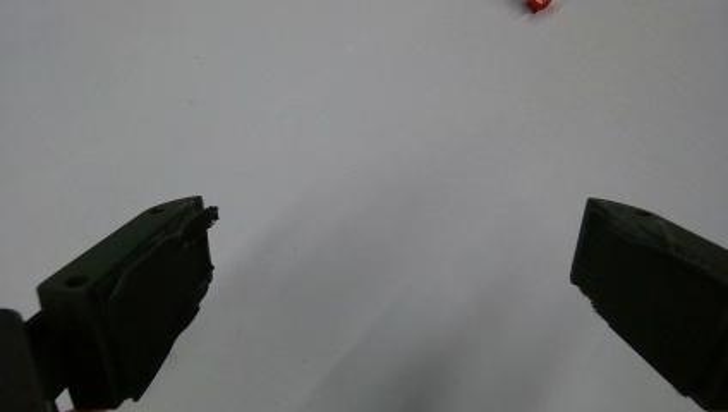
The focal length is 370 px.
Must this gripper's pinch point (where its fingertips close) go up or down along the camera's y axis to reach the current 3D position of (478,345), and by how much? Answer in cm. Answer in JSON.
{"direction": "down", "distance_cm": 4.6}

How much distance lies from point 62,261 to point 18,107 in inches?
4.98

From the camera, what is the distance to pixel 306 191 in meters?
0.182

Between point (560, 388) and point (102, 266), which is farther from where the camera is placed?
point (560, 388)

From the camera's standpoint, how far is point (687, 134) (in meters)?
0.184

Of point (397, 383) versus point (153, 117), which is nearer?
point (397, 383)

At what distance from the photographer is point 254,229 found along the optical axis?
173 mm

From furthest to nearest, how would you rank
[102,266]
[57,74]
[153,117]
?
[57,74] > [153,117] > [102,266]

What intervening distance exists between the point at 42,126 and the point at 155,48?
83mm

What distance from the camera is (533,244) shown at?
0.160 meters

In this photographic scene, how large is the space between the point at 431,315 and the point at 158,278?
0.106 metres

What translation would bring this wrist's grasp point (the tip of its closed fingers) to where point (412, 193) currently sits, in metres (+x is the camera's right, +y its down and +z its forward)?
(0.014, -0.014, 0.064)

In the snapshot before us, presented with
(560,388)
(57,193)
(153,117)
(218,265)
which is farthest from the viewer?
(153,117)

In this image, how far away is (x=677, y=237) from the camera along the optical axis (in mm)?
70

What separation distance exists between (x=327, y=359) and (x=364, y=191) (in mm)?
77

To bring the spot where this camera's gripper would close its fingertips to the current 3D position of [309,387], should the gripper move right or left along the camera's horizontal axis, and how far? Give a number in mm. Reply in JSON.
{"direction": "left", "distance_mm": 30}

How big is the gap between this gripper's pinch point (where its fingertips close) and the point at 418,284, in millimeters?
50

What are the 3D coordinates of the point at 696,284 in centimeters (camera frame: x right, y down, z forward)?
(5.6, 1.3, 6.3)

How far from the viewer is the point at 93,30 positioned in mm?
265

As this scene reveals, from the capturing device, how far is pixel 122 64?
24.2 centimetres

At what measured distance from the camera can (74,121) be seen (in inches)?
8.57

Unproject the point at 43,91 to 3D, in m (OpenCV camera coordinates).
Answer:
(-0.202, -0.072, 0.233)

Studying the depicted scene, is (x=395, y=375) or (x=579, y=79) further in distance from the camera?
(x=579, y=79)

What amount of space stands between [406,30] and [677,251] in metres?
0.214

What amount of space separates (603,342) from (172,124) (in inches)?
9.17

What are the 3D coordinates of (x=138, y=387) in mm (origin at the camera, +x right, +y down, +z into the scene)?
(-40, 32, 65)

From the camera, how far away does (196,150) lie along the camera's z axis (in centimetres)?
20.0
